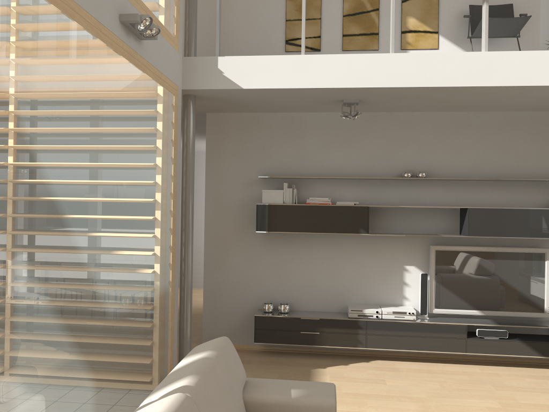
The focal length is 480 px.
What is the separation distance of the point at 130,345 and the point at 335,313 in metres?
2.57

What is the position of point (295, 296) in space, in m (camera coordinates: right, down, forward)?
(0.24, 1.02, 5.38)

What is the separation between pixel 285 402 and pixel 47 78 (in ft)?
6.85

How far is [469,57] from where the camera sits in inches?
162

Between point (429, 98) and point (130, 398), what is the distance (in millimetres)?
3698

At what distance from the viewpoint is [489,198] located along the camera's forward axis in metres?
5.15

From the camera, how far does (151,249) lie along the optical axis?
3714 mm

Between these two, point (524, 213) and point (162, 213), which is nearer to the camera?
point (162, 213)

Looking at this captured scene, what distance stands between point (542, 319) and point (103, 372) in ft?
14.7

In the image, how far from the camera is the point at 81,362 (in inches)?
105

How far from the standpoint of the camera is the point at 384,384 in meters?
4.40

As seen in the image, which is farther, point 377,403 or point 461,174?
point 461,174

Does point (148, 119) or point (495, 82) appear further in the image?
point (495, 82)

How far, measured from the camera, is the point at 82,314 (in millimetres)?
2678

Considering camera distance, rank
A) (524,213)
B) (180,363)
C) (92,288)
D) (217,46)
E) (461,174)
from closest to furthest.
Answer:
(180,363)
(92,288)
(217,46)
(524,213)
(461,174)

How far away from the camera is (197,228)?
940 cm

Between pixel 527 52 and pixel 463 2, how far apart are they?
1.45 metres

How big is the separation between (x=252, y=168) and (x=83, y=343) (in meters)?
3.12

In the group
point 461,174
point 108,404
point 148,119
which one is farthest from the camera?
point 461,174

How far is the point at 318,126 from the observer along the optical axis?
536 cm

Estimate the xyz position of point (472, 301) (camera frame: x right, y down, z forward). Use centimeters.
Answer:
(212, 102, 509)

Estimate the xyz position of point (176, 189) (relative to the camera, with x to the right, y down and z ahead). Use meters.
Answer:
(-0.89, -0.15, 4.29)

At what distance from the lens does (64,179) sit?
8.08 ft
